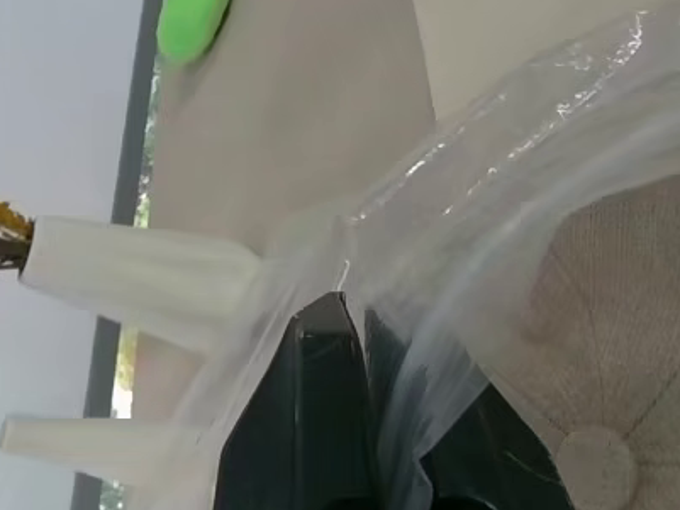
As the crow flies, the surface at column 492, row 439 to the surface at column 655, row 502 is 10.4 cm.
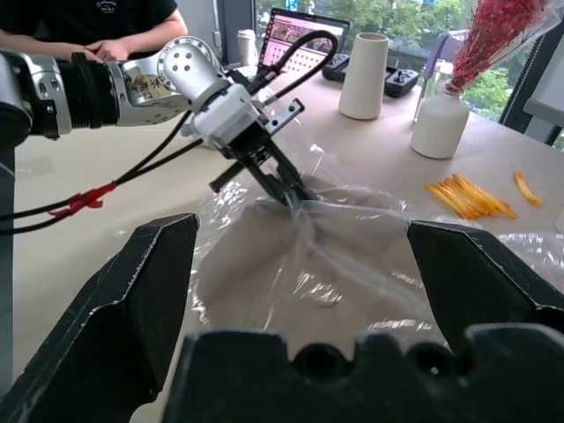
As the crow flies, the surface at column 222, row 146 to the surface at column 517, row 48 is 41.6 cm.
